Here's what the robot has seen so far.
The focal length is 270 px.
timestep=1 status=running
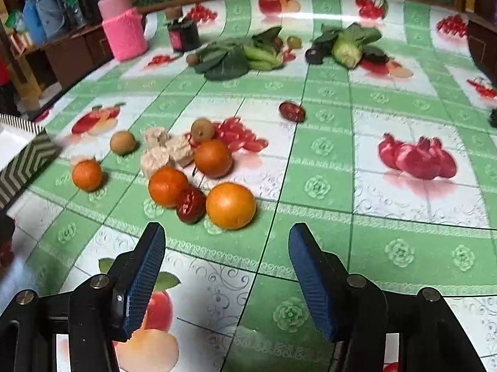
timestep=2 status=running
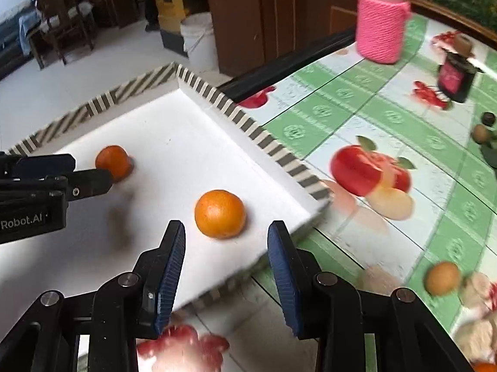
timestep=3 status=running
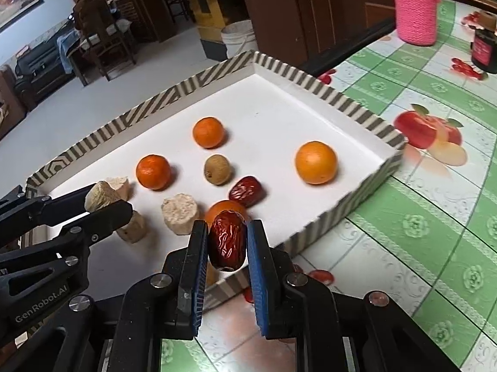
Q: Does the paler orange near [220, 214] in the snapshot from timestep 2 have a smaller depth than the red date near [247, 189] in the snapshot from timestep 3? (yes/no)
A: Yes.
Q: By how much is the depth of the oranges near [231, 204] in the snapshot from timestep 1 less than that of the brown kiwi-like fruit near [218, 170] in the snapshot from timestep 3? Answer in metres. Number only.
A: 0.05
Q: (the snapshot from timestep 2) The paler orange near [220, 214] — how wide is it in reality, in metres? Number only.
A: 0.04
